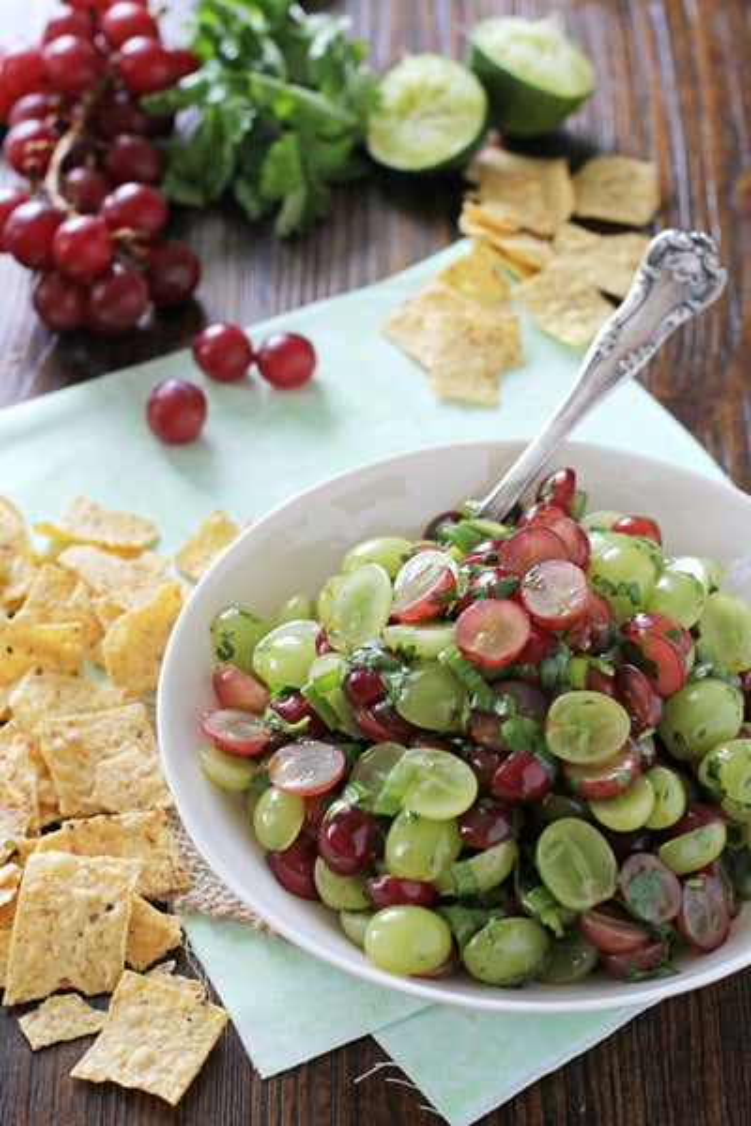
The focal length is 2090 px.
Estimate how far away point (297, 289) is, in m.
0.802
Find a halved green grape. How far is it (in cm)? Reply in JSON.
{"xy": [432, 783], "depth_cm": 52.8}
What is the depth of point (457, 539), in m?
0.589
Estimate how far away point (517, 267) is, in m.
0.799
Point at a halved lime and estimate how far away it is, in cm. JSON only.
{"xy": [528, 72], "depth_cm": 82.6}
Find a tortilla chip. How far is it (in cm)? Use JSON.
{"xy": [153, 1038], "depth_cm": 57.1}
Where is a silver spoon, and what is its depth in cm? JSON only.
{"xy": [624, 348], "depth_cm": 63.0}
